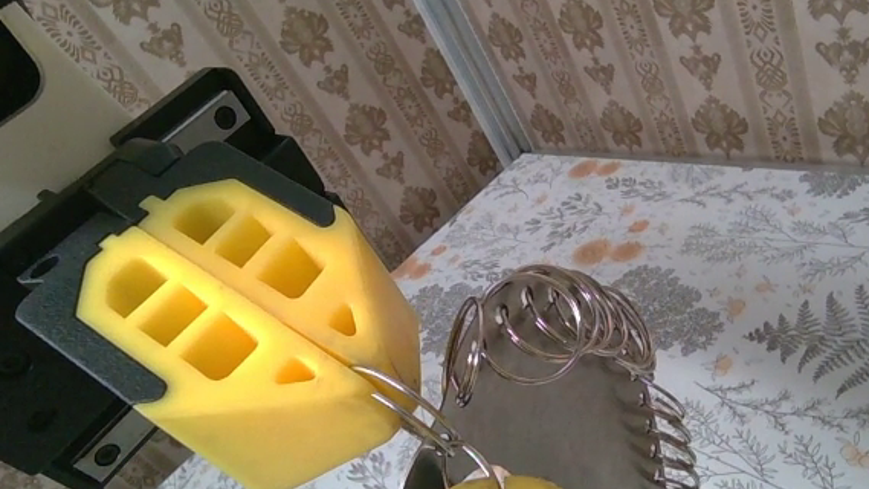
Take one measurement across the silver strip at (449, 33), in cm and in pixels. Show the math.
Physical size ≈ 5.3 cm
Edges: (435, 41), (469, 23)
Apparent size = √((469 - 435)² + (41 - 23)²) = 38 px
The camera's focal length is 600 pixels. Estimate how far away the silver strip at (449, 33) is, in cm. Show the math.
Distance = focal length · physical size / apparent size = 600 · 5.3 / 38 = 83.7 cm
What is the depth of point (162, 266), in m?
0.111
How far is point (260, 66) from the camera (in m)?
0.713
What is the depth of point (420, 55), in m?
0.830
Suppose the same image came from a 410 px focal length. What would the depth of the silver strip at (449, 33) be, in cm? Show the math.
Distance = focal length · physical size / apparent size = 410 · 5.3 / 38 = 57.2 cm
